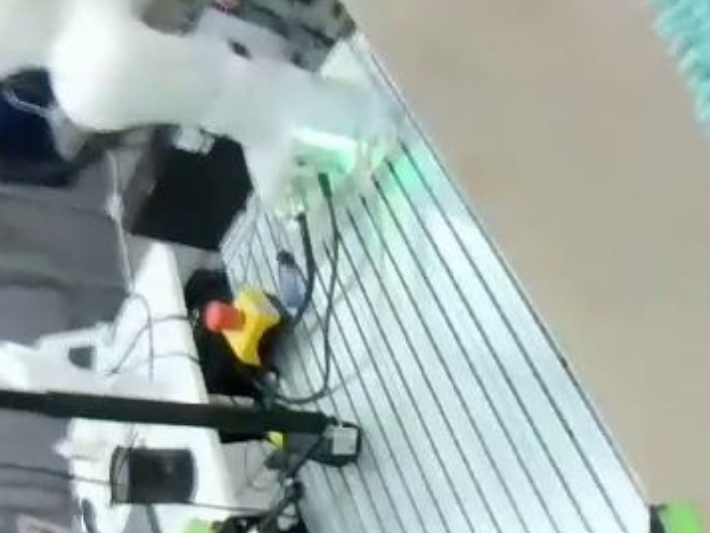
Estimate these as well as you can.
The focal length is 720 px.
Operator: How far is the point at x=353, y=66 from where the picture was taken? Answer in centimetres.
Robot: 97.0 cm
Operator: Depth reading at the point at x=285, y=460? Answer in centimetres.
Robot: 76.6 cm
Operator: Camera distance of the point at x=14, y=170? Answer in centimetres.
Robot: 274.5 cm
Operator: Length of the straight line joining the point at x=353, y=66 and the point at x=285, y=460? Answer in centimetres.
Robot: 53.3 cm
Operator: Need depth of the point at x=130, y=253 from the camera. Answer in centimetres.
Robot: 391.7 cm
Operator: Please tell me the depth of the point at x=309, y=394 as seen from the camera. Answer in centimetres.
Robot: 92.2 cm
